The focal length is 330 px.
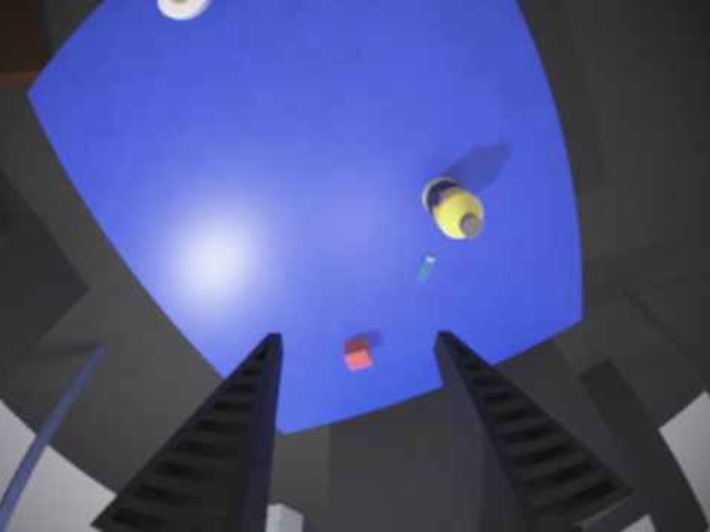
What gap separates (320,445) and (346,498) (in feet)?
3.81

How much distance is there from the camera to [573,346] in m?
1.60

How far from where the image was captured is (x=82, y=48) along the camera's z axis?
1.078 ft

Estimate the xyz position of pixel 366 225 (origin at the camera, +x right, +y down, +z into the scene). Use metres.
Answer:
(0.018, -0.067, 0.531)

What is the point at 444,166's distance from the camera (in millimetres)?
488

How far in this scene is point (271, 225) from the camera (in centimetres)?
52.1

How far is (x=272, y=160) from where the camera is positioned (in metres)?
0.47

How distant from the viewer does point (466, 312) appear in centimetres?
63.1

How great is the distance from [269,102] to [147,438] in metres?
2.61

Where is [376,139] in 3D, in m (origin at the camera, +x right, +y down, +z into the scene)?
(0.034, -0.190, 0.464)

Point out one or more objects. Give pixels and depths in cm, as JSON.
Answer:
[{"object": "plug", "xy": [425, 269], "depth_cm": 56.8}, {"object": "bottle", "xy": [453, 209], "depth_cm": 41.3}, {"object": "block", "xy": [357, 352], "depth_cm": 60.7}]

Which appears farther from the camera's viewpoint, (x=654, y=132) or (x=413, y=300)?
(x=654, y=132)

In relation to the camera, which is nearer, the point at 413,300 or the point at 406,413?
the point at 413,300

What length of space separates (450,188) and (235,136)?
329 mm

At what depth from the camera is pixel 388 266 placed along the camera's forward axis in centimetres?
57.0

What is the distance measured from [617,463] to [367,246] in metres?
0.86

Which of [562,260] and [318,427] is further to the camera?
[318,427]

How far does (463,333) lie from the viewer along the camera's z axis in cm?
65.7
